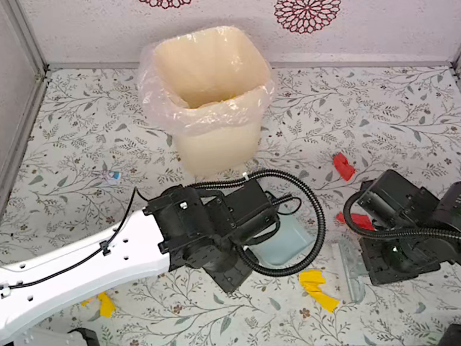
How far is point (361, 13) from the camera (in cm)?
116.9
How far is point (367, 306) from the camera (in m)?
0.838
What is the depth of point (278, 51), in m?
1.260
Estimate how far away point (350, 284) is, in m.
0.864
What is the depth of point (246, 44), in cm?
92.9
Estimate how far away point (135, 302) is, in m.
0.847
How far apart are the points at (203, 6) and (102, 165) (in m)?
0.467
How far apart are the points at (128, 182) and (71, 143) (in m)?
0.190
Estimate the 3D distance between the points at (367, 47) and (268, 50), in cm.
28.1
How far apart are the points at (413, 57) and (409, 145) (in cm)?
33.5
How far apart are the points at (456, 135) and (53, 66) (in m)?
1.085
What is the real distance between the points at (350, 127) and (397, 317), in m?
0.441
